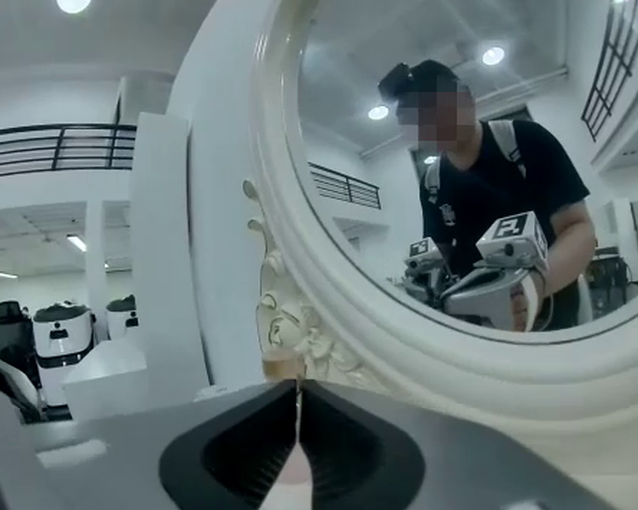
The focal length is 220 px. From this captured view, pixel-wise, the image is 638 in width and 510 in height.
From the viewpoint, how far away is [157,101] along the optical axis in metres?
2.97

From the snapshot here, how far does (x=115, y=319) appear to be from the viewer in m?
1.47

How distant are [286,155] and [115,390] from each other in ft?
3.24

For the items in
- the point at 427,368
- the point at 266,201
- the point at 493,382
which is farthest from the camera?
the point at 266,201

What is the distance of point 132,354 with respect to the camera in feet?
2.64

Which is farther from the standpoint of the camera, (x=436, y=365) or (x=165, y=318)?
(x=165, y=318)

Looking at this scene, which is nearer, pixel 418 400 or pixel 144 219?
pixel 418 400

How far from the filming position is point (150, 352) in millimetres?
656

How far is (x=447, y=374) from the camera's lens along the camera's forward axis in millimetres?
125

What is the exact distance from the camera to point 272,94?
0.967 ft

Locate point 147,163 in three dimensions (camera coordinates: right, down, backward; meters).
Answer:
(-0.746, -0.427, -0.777)

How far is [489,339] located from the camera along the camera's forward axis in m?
0.13

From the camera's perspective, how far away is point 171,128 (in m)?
0.87

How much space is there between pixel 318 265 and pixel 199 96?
1.18 m

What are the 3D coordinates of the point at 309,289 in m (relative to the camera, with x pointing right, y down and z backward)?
(-0.009, 0.035, -0.218)

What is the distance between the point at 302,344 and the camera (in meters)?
0.24

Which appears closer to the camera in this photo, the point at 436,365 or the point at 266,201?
the point at 436,365

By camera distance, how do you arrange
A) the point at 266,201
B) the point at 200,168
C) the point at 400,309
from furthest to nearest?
the point at 200,168 > the point at 266,201 > the point at 400,309

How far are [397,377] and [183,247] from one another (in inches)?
36.87

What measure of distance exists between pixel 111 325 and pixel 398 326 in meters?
2.44

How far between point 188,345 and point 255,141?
83.3 cm

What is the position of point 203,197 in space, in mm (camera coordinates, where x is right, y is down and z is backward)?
(-415, -216, -724)

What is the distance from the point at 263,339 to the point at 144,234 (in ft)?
2.58
